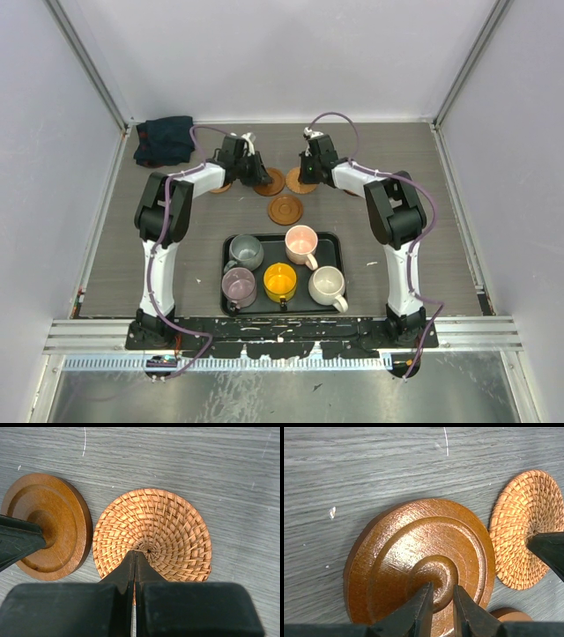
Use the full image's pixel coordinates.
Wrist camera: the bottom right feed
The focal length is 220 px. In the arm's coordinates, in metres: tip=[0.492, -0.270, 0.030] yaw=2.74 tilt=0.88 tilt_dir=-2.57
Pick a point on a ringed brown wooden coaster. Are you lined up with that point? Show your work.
Ringed brown wooden coaster: pixel (393, 567)
Going straight down, the gripper lands at: (440, 587)
Gap right in the picture: about -0.033 m
Gap up in the picture: about 0.018 m
Picture right, in the arm's axes = (cos(yaw), sin(yaw)) = (cos(2.74), sin(2.74)) = (-0.920, 0.391)
Picture up, in the arm's axes = (-sin(yaw), cos(yaw)) = (-0.391, -0.920)
Move = gap right * picture right + gap up * picture up = -0.033 * (-0.920, 0.391) + 0.018 * (-0.391, -0.920) = (0.023, -0.029) m
Goal = tip + move = (0.492, -0.270) + (0.023, -0.029) = (0.515, -0.299) m
Distance to move = sqrt(0.023^2 + (-0.029)^2) = 0.037 m
Lined up (within 0.02 m)? 0.037 >= 0.02, so no
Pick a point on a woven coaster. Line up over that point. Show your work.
Woven coaster: pixel (527, 526)
Going straight down, the gripper lands at: (440, 587)
Gap right in the picture: about 0.092 m
Gap up in the picture: about 0.039 m
Picture right, in the arm's axes = (cos(yaw), sin(yaw)) = (cos(2.74), sin(2.74)) = (-0.920, 0.391)
Picture up, in the arm's axes = (-sin(yaw), cos(yaw)) = (-0.391, -0.920)
Move = gap right * picture right + gap up * picture up = 0.092 * (-0.920, 0.391) + 0.039 * (-0.391, -0.920) = (-0.100, 0.000) m
Goal = tip + move = (0.492, -0.270) + (-0.100, 0.000) = (0.392, -0.270) m
Distance to move = sqrt((-0.100)^2 + 0.000^2) = 0.100 m
Lined up before the move (within 0.02 m)? 0.100 >= 0.02, so no
